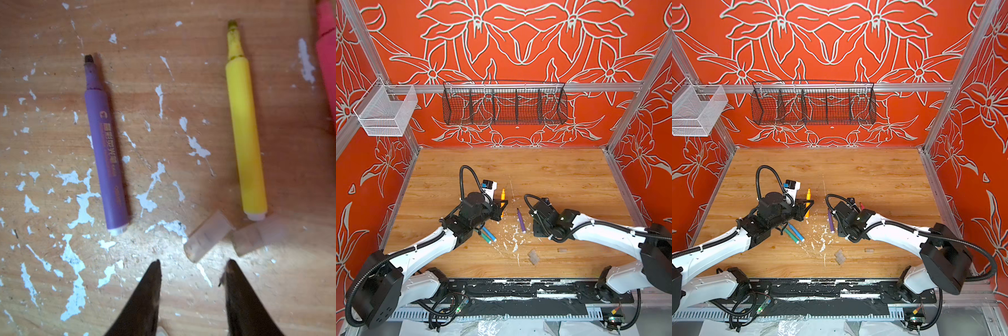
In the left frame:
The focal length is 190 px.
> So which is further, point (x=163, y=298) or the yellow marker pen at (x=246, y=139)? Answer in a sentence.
Of point (x=163, y=298) and the yellow marker pen at (x=246, y=139), the camera is farther from point (x=163, y=298).
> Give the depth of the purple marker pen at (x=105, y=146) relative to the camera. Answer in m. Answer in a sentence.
In camera coordinates, the purple marker pen at (x=105, y=146) has a depth of 0.140m.
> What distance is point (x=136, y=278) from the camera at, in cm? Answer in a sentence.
The estimated depth of point (x=136, y=278) from the camera is 15.6cm.
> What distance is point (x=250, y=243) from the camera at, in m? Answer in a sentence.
Point (x=250, y=243) is at a depth of 0.130m.
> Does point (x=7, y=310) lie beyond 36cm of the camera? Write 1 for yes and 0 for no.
0
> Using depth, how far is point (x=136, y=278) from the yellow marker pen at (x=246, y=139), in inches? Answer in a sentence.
The real-world distance between point (x=136, y=278) and the yellow marker pen at (x=246, y=139) is approximately 5.1in.
